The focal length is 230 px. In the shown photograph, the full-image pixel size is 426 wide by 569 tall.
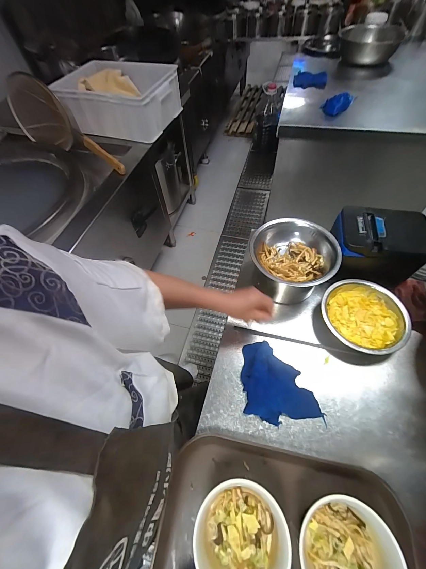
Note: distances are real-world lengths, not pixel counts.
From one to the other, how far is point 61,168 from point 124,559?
1.310 m

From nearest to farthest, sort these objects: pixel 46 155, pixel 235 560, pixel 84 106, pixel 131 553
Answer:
1. pixel 131 553
2. pixel 235 560
3. pixel 84 106
4. pixel 46 155

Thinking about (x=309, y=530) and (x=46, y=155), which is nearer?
(x=309, y=530)

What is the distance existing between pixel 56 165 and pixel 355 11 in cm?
233.4

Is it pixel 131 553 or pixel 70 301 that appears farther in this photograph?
pixel 131 553

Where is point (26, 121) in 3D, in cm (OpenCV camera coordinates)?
(-85.3, -74.6, 106.6)

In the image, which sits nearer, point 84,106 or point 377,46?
point 84,106

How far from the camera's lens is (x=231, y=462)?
424 mm

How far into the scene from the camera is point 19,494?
152mm

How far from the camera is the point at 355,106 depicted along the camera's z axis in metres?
1.174

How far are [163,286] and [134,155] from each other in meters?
0.895

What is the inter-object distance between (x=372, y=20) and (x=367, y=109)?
2.816 feet

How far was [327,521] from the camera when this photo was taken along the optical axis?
0.347 m

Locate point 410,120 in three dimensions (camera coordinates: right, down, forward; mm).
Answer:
(921, -764, 1083)

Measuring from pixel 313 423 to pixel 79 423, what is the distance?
42.2cm

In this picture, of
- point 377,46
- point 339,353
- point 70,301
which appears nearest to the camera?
point 70,301

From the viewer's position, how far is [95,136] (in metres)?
1.074

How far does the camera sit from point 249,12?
1.820 m

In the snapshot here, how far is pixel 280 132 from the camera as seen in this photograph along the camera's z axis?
1.116m

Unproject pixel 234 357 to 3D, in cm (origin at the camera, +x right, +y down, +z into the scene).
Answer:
(4.9, 16.5, 52.4)

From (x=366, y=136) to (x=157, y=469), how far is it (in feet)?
4.556

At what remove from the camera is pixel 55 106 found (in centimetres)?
101.0

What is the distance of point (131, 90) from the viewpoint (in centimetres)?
111.3
